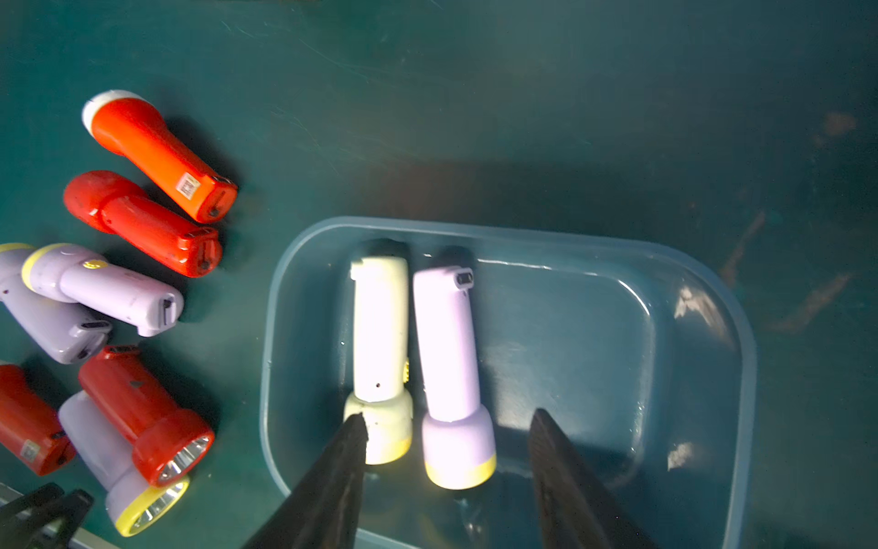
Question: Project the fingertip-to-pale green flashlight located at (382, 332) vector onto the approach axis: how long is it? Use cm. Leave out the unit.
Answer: 9.7

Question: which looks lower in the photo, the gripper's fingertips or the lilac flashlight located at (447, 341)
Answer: the gripper's fingertips

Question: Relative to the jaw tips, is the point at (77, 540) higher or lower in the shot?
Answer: lower

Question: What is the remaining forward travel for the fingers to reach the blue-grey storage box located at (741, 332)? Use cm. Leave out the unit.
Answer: 4.5

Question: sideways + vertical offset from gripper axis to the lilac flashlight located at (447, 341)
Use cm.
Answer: 0.4 to the right and 3.7 down

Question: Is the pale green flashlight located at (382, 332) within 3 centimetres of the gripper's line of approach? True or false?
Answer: false

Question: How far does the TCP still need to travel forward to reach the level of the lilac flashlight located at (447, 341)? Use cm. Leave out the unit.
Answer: 8.5

